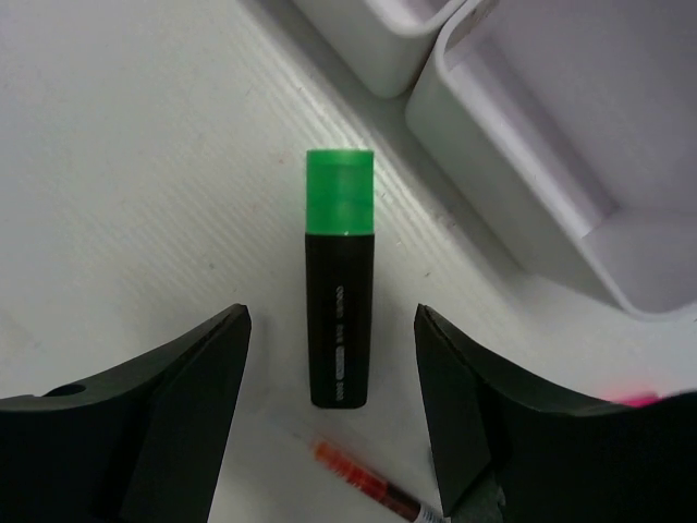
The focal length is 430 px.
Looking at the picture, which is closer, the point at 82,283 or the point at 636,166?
the point at 636,166

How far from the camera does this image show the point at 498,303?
0.183 m

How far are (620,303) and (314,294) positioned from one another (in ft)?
0.340

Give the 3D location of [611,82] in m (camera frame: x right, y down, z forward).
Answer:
(0.082, -0.058, 0.131)

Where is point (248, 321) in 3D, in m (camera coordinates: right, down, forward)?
(-0.035, 0.019, 0.151)

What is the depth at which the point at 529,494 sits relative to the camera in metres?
0.062

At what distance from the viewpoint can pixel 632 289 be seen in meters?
0.124

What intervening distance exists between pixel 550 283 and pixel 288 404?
12.6 cm

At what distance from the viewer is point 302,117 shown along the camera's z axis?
0.564 feet

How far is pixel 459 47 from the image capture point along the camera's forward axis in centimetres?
15.7

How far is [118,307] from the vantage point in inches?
7.16

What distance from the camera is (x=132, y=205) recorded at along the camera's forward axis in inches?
6.93

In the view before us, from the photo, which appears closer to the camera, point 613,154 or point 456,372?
point 456,372

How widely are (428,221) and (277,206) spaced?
0.063 meters

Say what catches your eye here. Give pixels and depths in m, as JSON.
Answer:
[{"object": "tray", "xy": [512, 185], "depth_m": 0.119}, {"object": "worktop", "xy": [132, 163], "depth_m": 0.174}]

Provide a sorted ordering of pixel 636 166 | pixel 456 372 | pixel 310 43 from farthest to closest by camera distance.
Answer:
pixel 310 43 → pixel 636 166 → pixel 456 372

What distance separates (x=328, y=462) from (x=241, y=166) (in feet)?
0.437

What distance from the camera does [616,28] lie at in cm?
12.0
